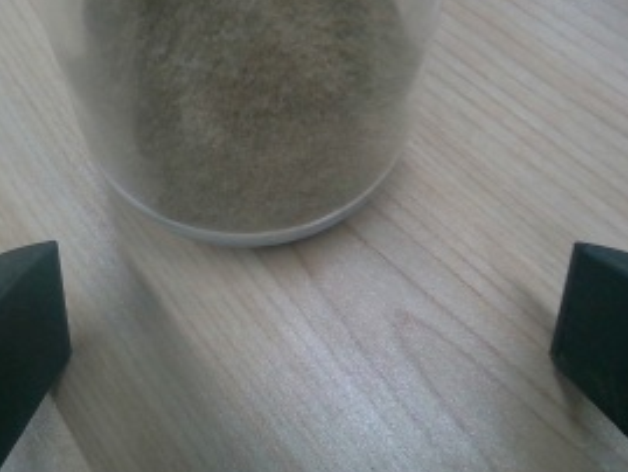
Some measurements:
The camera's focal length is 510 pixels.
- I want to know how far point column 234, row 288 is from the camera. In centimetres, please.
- 10.5cm
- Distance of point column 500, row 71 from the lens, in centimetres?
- 13.6cm
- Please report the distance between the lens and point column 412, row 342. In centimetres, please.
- 10.3cm
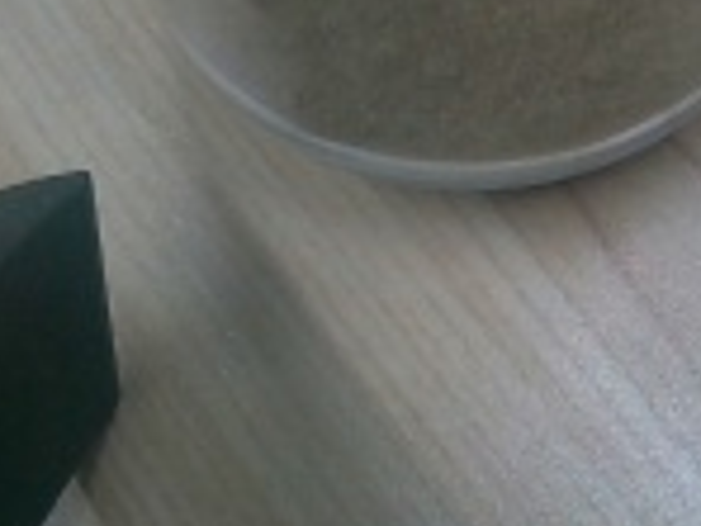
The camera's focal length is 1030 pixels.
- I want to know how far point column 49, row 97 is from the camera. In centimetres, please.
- 12.1cm
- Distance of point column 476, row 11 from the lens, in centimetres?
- 8.5cm
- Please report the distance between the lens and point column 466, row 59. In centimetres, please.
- 8.9cm
